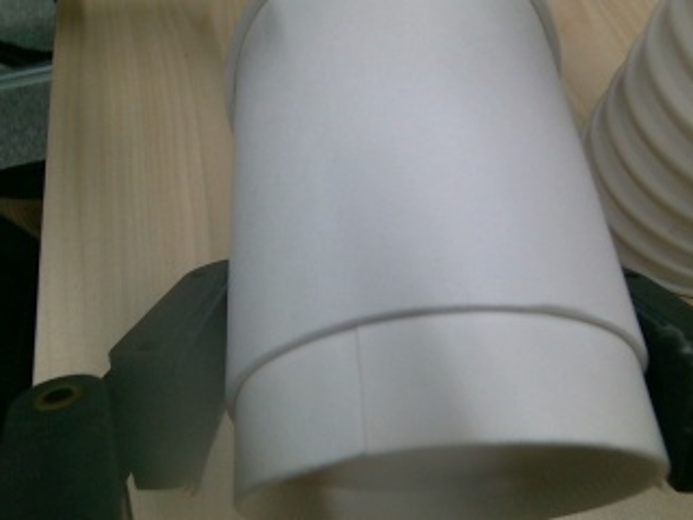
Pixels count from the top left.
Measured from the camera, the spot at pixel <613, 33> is 22.4 cm away.
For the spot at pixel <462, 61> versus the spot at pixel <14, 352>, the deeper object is the spot at pixel <14, 352>.
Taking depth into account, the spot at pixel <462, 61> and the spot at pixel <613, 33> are 21.0 cm apart.
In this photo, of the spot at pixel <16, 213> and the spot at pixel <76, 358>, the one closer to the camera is the spot at pixel <76, 358>.
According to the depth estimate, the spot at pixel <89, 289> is 16.8 cm from the camera.
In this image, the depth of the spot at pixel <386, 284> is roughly 5.4 cm.
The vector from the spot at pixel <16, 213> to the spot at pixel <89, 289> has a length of 16.0 cm.
